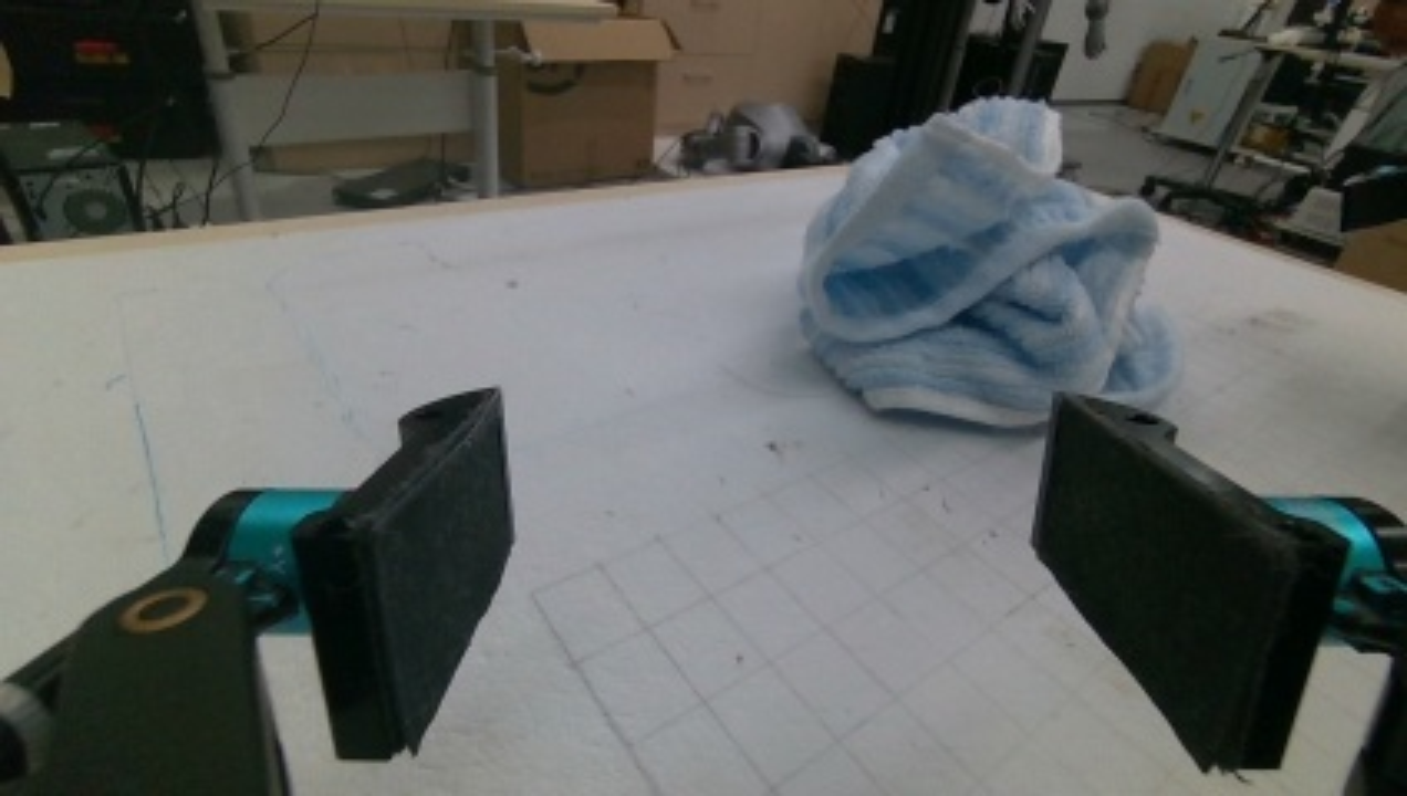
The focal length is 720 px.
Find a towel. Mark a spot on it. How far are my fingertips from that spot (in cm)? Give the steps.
Where the fingertips would meet: at (765, 445), depth ≈ 11.4 cm
Towel: at (973, 266), depth ≈ 26.0 cm
Ahead = object depth - fingertip depth = 26.0 - 11.4 = 14.6 cm
Right of the fingertips ≈ 8.8 cm
Down from the fingertips ≈ -5.5 cm
Straight-line distance = √(ahead² + right² + down²) = √(14.6² + 8.8² + (-5.5)²) = 17.9 cm
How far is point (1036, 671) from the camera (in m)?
0.18
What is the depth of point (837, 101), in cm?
281.7
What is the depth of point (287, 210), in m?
1.98
